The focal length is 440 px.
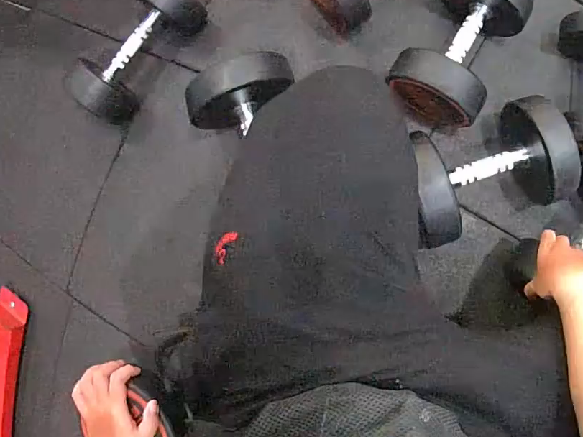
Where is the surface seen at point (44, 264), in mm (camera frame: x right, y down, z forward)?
(-553, 80, 864)

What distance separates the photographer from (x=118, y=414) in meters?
0.510

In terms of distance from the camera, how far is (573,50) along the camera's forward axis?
644 millimetres

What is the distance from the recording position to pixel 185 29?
79.1 centimetres

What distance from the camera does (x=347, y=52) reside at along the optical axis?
76.6 cm

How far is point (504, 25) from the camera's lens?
0.644m

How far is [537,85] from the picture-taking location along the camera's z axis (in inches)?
27.17

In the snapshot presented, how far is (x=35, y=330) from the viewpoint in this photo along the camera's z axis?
2.856 feet

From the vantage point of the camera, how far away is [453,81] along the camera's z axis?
0.591 metres

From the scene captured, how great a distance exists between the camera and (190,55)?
2.574ft

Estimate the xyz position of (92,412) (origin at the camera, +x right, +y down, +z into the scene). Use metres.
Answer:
(-0.285, 0.244, 0.516)
